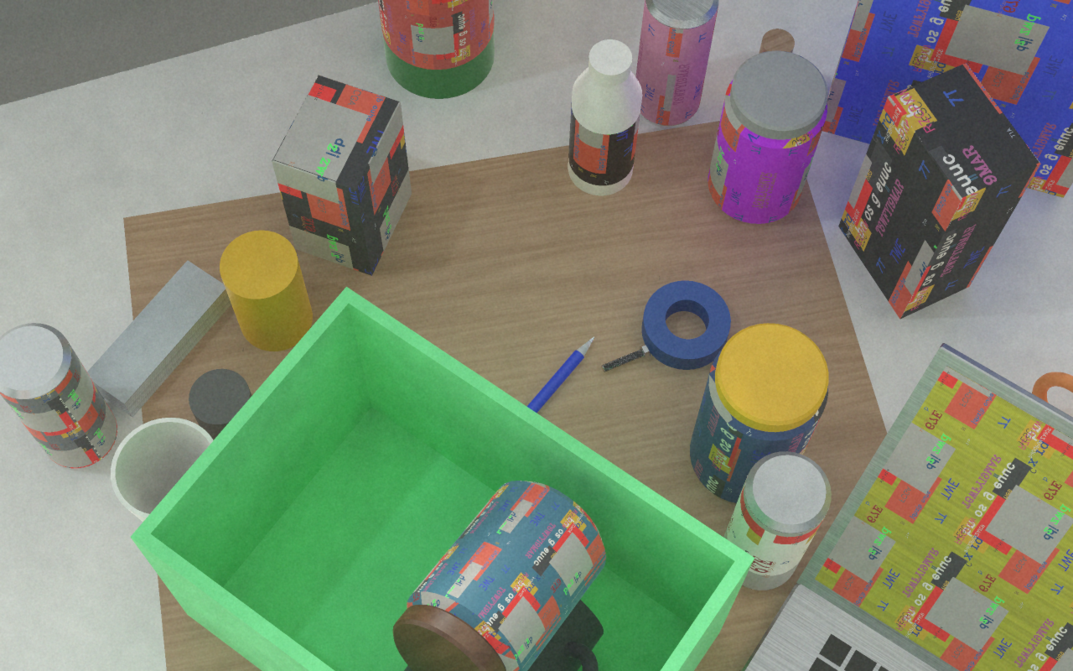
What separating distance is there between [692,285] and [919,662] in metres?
0.309

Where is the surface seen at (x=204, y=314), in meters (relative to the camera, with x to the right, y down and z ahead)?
(-0.240, -0.015, 1.112)

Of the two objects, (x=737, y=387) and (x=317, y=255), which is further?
(x=317, y=255)

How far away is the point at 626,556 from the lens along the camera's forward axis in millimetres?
1007

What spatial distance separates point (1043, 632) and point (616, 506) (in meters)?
0.286

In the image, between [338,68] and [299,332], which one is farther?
[338,68]

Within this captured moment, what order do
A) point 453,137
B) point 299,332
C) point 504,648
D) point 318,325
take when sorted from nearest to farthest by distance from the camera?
1. point 504,648
2. point 318,325
3. point 299,332
4. point 453,137

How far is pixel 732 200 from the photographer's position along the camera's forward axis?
1.153 m

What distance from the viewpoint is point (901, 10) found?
1.061 meters

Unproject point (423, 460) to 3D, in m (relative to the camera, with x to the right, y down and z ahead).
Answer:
(-0.080, 0.089, 1.088)

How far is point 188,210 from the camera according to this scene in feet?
3.858

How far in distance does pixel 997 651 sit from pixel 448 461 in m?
0.389

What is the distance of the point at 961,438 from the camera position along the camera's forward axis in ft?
3.110

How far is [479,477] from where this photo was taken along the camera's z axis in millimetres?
1076

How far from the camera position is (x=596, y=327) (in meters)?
1.137

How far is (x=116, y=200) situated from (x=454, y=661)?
512mm

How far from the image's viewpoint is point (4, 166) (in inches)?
46.91

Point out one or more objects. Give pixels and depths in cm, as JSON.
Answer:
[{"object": "cylinder", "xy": [266, 289], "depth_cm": 105.2}, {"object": "bottle", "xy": [604, 121], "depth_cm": 109.3}]
